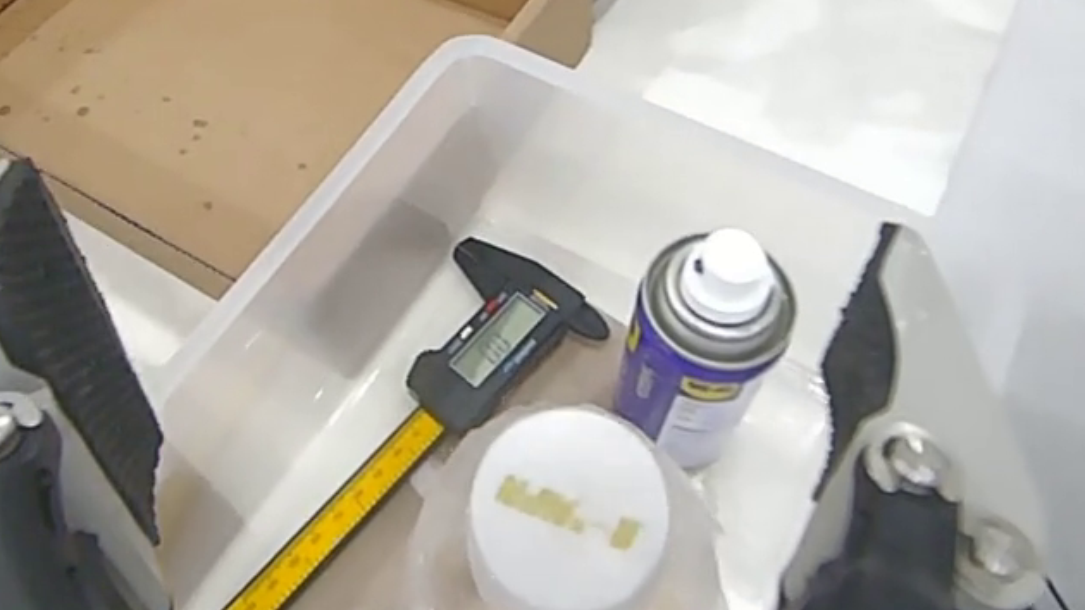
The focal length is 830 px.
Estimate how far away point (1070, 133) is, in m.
1.256
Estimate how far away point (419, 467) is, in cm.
30.3
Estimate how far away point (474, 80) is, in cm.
30.2
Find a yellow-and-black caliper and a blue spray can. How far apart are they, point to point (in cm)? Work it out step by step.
Yellow-and-black caliper: pixel (477, 364), depth: about 31.0 cm
Blue spray can: pixel (705, 350), depth: about 22.1 cm
Gap in the image plane: about 6.6 cm
Depth gap = 31.0 - 22.1 = 8.9 cm
Distance = sqrt(gap in the image plane^2 + depth gap^2) = sqrt(6.6^2 + 8.9^2) = 11.1 cm
